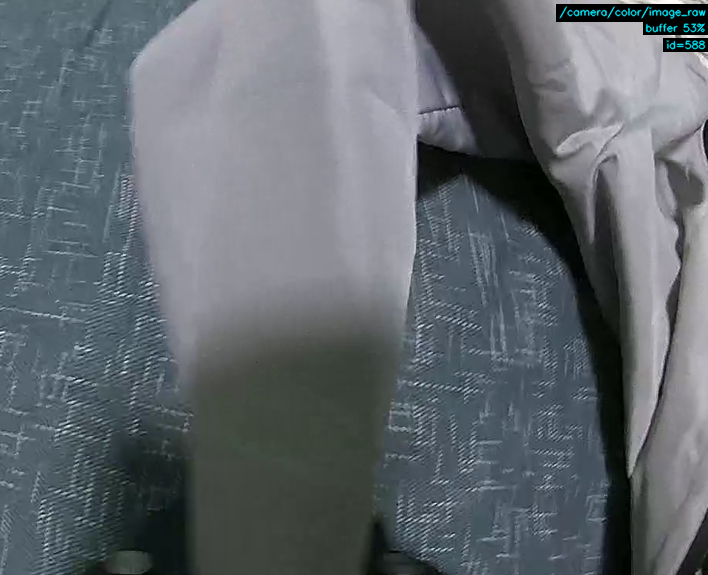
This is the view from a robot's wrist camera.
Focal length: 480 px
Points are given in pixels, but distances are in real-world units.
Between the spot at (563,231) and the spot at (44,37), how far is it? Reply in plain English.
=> A string stretched from the spot at (44,37) to the spot at (563,231) would measure 26.6 cm.
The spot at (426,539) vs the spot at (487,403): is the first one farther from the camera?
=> No.
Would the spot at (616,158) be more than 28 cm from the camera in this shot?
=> No.
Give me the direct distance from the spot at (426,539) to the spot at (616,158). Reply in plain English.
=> The direct distance between the spot at (426,539) and the spot at (616,158) works out to 16.1 cm.
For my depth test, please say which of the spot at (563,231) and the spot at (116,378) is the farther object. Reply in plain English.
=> From the camera's viewpoint, the farther of the spot at (563,231) and the spot at (116,378) is the spot at (563,231).
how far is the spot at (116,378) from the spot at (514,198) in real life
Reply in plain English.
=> The actual distance between the spot at (514,198) and the spot at (116,378) is close to 17.3 cm.
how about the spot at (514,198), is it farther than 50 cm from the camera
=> No.
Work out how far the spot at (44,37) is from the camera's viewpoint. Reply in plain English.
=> The range from the camera to the spot at (44,37) is 17.9 cm.
